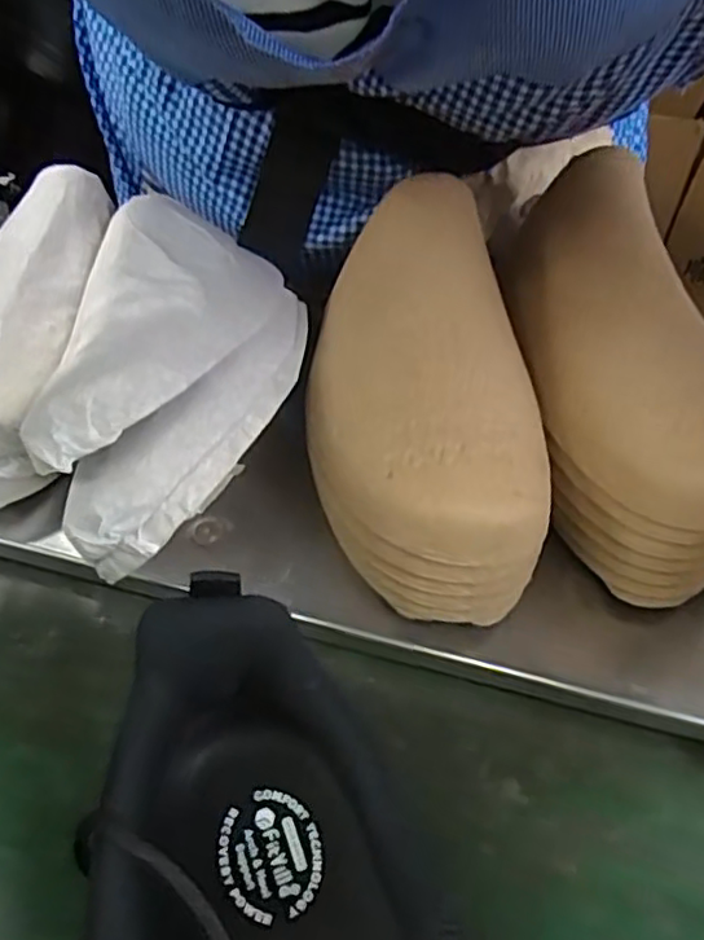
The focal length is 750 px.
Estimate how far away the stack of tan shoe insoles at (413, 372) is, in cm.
33.1
